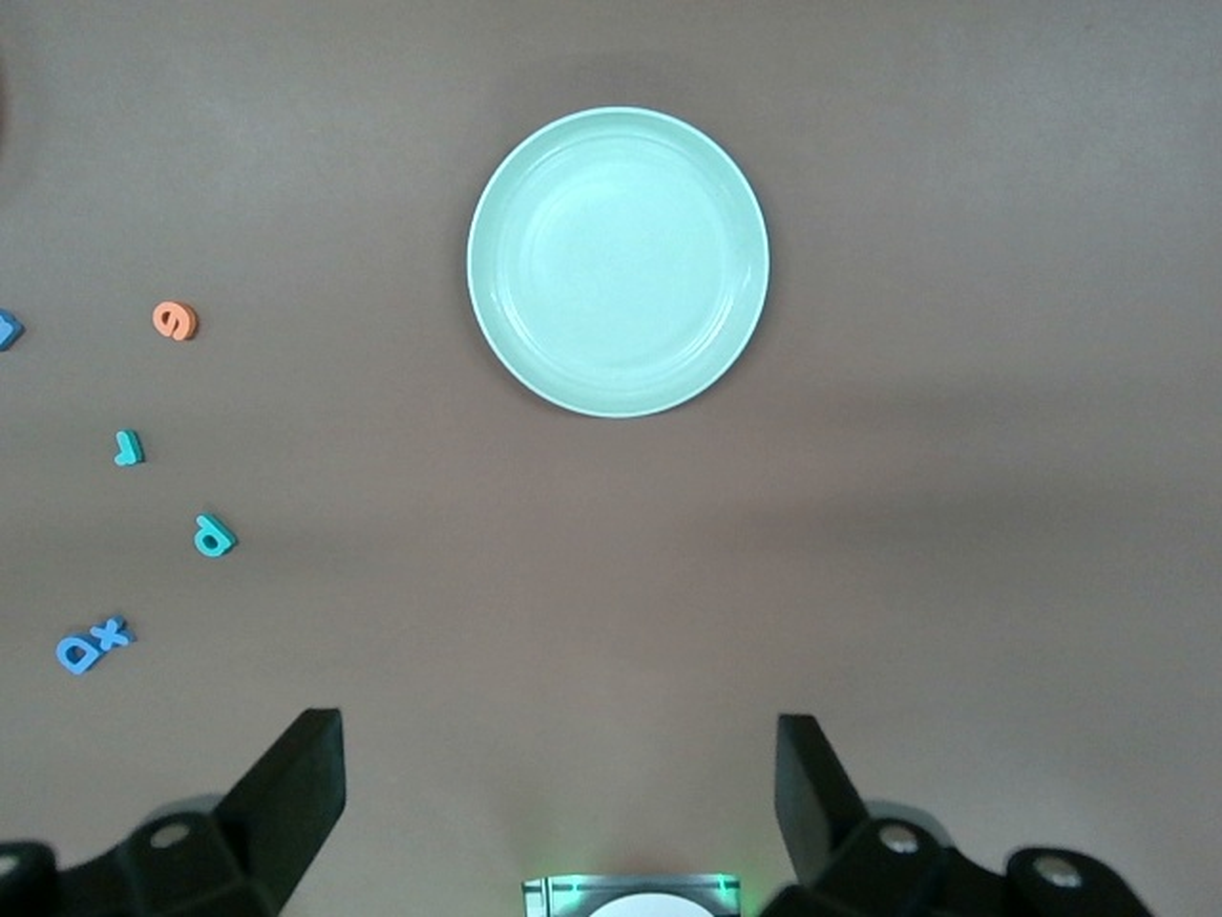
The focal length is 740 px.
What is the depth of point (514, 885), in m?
0.665
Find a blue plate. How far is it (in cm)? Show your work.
Pixel: (617, 247)
Edge pixels: (618, 107), (618, 415)
Size in pixels = 415 - 107 = 308 px
Actual size ~ 19.7 cm
Distance from the camera = focal length * actual size / size in pixels = 740 * 19.7 / 308 = 47.3 cm
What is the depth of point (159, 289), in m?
0.515
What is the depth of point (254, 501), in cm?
56.1
